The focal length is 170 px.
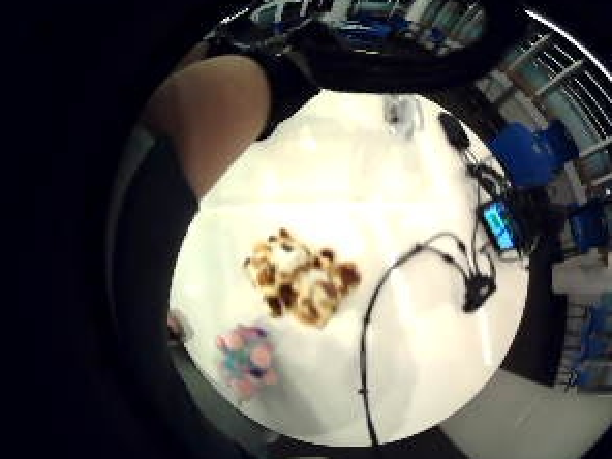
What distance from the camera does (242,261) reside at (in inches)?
11.84

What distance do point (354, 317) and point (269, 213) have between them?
22.8 cm

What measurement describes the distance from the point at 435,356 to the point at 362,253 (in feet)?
0.82

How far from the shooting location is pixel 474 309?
0.580 ft

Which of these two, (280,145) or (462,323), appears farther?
(280,145)

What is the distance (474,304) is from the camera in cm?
17.9

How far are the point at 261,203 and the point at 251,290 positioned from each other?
15.5 centimetres

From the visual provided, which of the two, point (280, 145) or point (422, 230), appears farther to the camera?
point (280, 145)

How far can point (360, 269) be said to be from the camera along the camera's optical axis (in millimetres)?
259

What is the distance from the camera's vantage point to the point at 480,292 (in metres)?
0.18

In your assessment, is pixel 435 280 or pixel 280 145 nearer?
pixel 435 280

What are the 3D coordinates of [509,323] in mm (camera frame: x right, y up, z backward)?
(454, -240, -139)

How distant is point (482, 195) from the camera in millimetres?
246

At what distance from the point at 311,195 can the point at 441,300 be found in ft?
1.01

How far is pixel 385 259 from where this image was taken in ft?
0.84

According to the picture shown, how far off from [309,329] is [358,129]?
0.41 m

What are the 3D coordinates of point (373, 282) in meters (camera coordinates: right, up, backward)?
(0.105, -0.087, -0.250)

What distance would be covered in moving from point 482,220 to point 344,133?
1.236 ft

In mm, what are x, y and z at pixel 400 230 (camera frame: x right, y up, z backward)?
(162, -1, -263)

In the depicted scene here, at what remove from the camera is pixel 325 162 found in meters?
0.32

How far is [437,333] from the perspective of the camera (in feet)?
0.65
